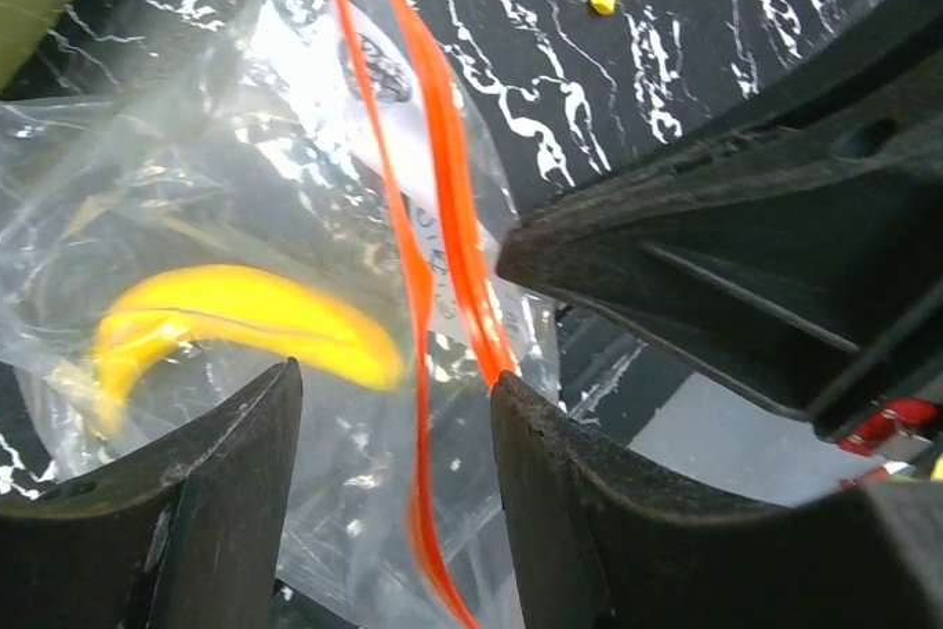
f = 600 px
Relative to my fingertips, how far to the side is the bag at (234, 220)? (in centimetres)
left 8.8
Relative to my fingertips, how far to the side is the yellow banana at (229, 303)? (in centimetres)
left 8.8
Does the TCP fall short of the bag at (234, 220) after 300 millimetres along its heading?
no
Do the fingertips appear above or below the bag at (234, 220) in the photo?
below
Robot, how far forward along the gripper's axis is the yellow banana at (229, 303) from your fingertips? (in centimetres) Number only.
11.7
